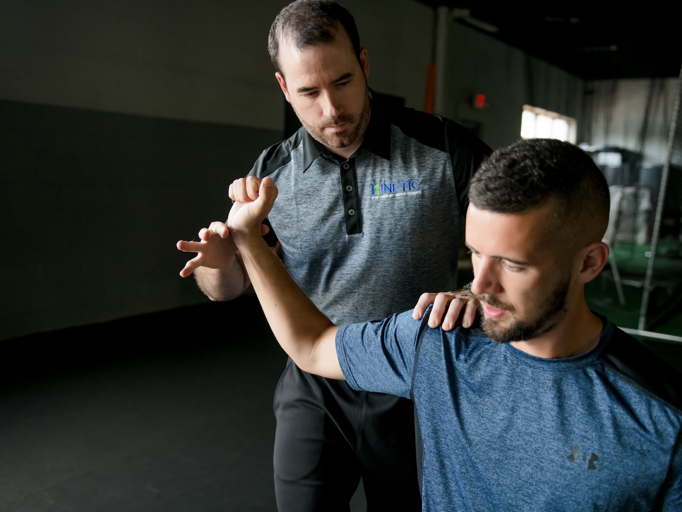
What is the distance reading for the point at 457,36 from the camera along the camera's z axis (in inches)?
296

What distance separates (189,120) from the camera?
4.41 m

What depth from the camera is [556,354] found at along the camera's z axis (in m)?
0.94

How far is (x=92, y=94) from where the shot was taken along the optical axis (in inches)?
150

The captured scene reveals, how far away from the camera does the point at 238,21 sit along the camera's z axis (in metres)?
4.64

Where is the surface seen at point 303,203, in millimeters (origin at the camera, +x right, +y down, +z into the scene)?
(-96, -135, 1423)

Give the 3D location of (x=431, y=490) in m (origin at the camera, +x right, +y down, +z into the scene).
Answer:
(0.17, 0.45, 1.06)

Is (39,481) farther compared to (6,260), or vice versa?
(6,260)

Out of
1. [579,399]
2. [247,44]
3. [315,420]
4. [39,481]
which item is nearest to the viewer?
[579,399]

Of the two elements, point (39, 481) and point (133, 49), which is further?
point (133, 49)

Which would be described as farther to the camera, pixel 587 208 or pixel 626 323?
pixel 626 323

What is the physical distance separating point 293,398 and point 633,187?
686 cm

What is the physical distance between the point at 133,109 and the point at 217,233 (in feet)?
10.7

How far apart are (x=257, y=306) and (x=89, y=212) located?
1.59 meters

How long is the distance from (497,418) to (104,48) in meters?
3.82

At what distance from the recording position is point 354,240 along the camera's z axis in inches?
54.4

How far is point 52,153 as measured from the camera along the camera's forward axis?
3649mm

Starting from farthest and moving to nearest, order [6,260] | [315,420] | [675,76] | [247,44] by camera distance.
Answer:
[675,76], [247,44], [6,260], [315,420]

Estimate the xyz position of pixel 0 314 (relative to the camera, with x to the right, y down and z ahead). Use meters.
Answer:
(-2.11, 0.37, 3.49)

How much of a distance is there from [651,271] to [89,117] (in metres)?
4.29

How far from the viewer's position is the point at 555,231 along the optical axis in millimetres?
877

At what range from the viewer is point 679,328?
15.4 feet

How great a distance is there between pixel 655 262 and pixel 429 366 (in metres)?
4.66
